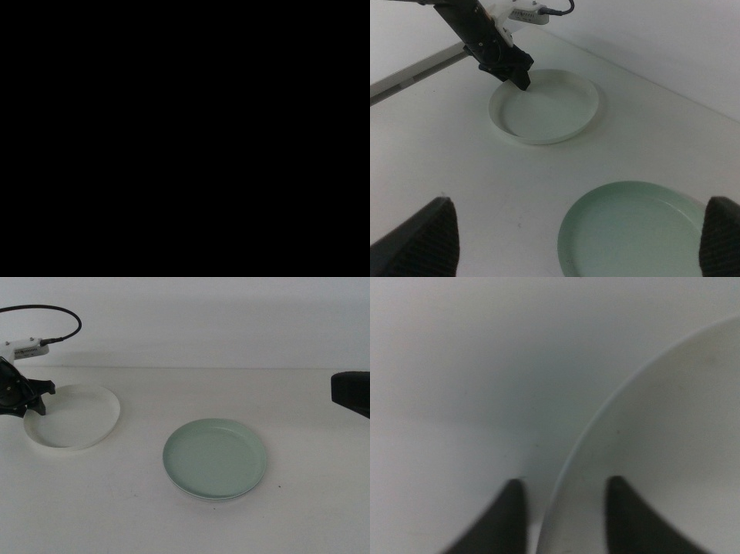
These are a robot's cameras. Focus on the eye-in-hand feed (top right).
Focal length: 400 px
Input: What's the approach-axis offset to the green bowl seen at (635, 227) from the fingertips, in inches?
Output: 13 inches
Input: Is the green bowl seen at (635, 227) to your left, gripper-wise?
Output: No
